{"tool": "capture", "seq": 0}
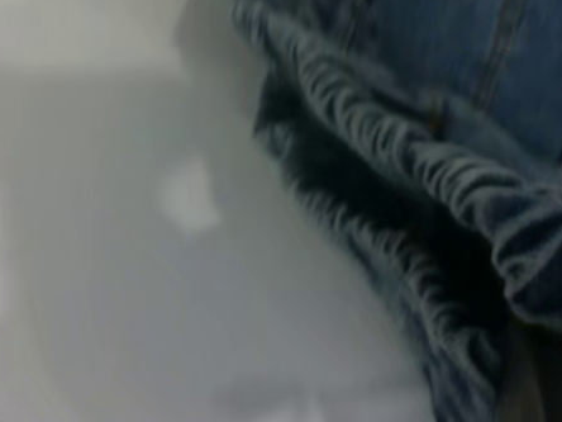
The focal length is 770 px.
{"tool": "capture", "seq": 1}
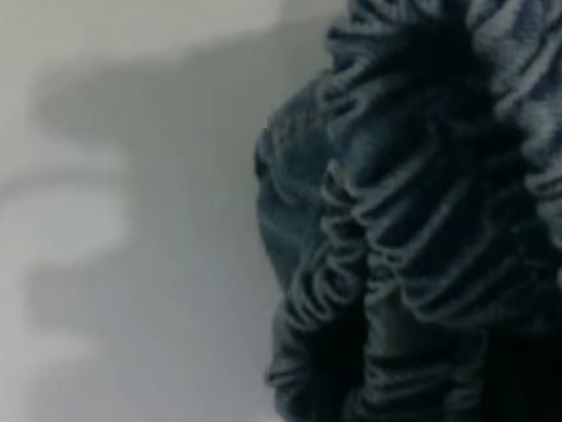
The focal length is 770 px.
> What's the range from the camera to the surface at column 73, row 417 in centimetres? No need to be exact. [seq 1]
28
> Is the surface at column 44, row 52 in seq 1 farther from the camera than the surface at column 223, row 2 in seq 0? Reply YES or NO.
YES.
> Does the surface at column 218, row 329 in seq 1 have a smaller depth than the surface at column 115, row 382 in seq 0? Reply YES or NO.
NO.
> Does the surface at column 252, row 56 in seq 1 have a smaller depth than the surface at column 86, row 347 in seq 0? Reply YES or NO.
NO.
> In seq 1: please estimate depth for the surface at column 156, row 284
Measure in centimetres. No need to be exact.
29
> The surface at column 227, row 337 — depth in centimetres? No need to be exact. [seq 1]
29
